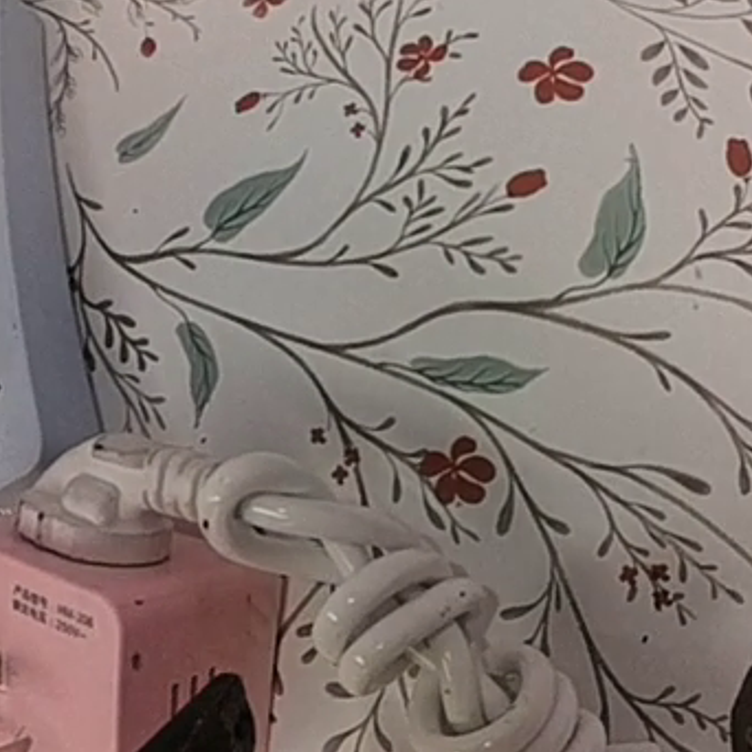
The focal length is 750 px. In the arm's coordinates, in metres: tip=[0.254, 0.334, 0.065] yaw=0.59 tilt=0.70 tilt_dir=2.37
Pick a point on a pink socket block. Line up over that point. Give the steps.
Pink socket block: at (111, 649)
Going straight down, the gripper lands at: (523, 664)
Offset right in the image ≈ -0.062 m
Offset up in the image ≈ 0.004 m
Image right, in the arm's axes = (cos(yaw), sin(yaw)) = (cos(0.59), sin(0.59)) = (0.831, 0.556)
Image up, in the arm's axes = (-sin(yaw), cos(yaw)) = (-0.556, 0.831)
Move = offset right · image right + offset up · image up = -0.062 · (0.831, 0.556) + 0.004 · (-0.556, 0.831) = (-0.054, -0.031) m
Goal = tip + move = (0.254, 0.334) + (-0.054, -0.031) = (0.200, 0.303) m
Distance to move = √((-0.054)² + (-0.031)²) = 0.062 m
Already lined up (within 0.02 m)? 0.062 ≥ 0.02, so no
